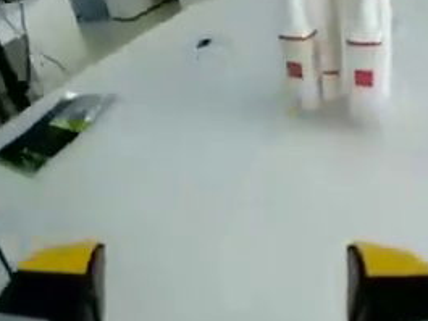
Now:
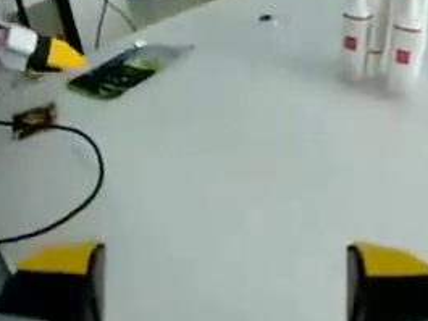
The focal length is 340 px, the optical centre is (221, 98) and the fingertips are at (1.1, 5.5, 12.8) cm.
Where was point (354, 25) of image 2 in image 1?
[295, 46]
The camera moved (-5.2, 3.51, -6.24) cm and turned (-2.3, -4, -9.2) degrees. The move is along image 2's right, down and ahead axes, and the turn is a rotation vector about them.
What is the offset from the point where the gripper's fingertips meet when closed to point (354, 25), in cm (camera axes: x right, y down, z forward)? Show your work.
Match in image 1: (295, 46)
Lens distortion: too large to triangulate
Estimated depth ≈ 32.7 cm
Right of the camera ≈ 13.7 cm
Down from the camera ≈ -7.6 cm
From the fingertips = (right, down, depth) - fingertips = (13.7, -7.6, 32.7) - (1.1, 5.5, 12.8) = (12.6, -13.1, 19.9) cm
Between the fingers? no
